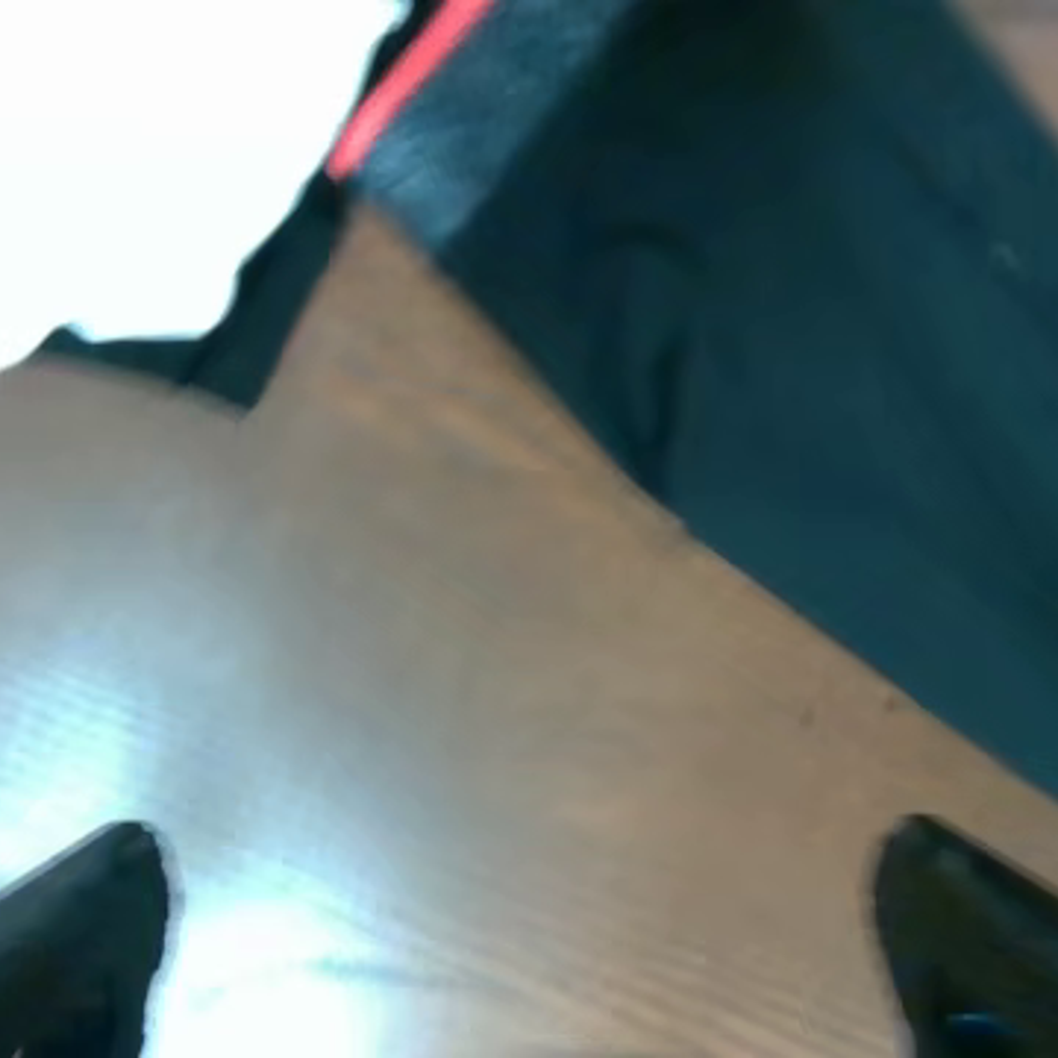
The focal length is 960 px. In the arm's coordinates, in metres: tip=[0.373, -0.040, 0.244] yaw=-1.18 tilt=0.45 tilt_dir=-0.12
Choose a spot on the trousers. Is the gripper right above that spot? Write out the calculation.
Trousers: pixel (988, 442)
Where the gripper would land: (359, 575)
Error right in the image ≈ 0.253 m
Error up in the image ≈ 0.053 m
Image right, in the arm's axes = (cos(yaw), sin(yaw)) = (cos(-1.18), sin(-1.18)) = (0.381, -0.925)
Image up, in the arm's axes = (-sin(yaw), cos(yaw)) = (0.925, 0.381)
Move = error right × image right + error up × image up = 0.253 × (0.381, -0.925) + 0.053 × (0.925, 0.381) = (0.145, -0.214) m
New position = tip + move = (0.373, -0.040) + (0.145, -0.214) = (0.518, -0.254) m
Distance to move = √(0.145² + (-0.214)²) = 0.258 m
Lined up (within 0.02 m)? 0.258 ≥ 0.02, so no
